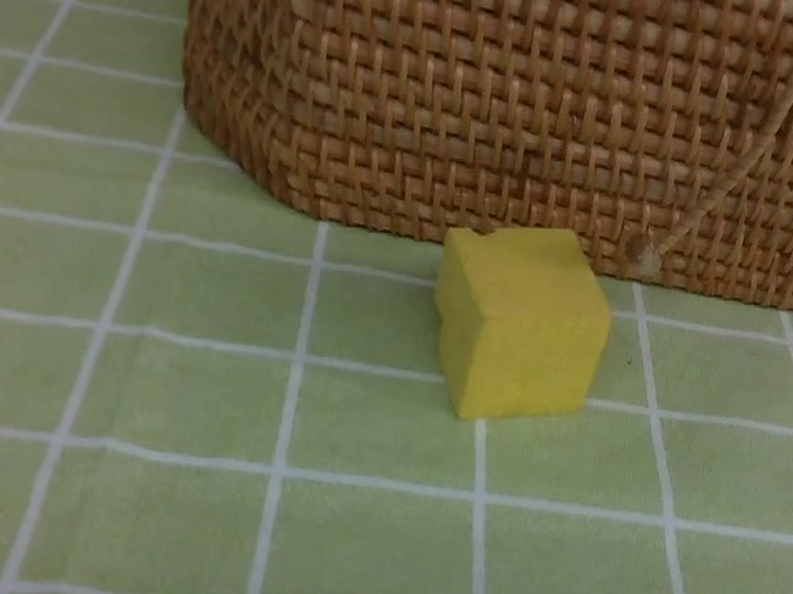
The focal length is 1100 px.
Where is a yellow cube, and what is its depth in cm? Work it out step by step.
Position in the image: (517, 295)
Opposite edges: (521, 228), (525, 415)
Apparent size = √((525 − 521)² + (415 − 228)²) = 187 px
Actual size ≈ 4.8 cm
Depth = focal length × actual size / apparent size = 1100 × 4.8 / 187 = 28.2 cm
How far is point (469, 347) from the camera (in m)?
0.27
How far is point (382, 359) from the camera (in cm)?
29.5
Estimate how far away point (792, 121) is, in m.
0.29
